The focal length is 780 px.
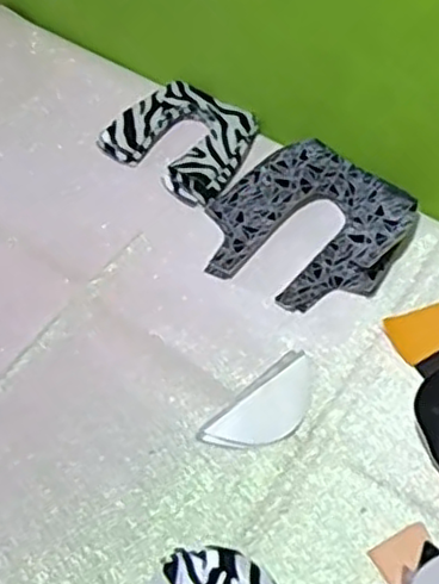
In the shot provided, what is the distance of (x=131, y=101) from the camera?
90.3 centimetres

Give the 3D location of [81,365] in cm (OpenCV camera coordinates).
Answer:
(-12.7, 6.6, 73.7)

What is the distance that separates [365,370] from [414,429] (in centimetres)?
6.7

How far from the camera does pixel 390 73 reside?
746 millimetres

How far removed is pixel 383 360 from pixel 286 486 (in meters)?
0.147

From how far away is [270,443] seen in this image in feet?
2.253

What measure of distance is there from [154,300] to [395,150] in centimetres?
29.1

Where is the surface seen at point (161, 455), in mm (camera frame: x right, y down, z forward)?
(-49, 136, 683)

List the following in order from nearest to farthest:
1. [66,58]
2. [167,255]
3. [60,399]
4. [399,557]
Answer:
[399,557], [60,399], [167,255], [66,58]

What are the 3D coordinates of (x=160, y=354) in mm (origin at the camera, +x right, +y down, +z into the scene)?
(-55, 57, 740)

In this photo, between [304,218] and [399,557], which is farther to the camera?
[304,218]

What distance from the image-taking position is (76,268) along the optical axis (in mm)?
800

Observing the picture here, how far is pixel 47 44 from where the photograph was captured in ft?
3.293

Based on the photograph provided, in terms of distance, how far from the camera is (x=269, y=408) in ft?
2.306

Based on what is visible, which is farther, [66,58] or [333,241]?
[66,58]

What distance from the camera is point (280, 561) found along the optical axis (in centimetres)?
63.5

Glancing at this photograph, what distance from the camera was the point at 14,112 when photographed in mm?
935

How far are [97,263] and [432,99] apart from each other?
1.213 feet

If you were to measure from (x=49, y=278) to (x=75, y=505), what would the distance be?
0.769 feet

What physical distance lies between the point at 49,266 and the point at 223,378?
0.726ft

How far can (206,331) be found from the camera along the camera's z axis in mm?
752

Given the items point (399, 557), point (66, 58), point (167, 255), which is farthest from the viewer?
point (66, 58)

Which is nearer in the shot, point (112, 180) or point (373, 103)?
point (373, 103)
